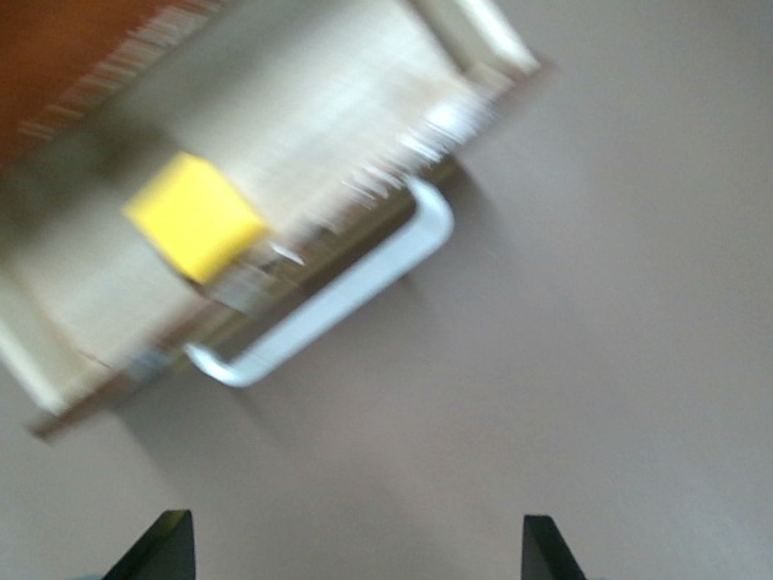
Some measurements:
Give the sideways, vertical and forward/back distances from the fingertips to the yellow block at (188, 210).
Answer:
10.3 centimetres left, 10.5 centimetres up, 15.4 centimetres forward.
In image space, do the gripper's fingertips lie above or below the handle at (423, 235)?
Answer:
Below.
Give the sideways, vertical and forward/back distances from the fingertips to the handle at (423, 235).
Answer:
2.5 centimetres right, 9.2 centimetres up, 15.9 centimetres forward.
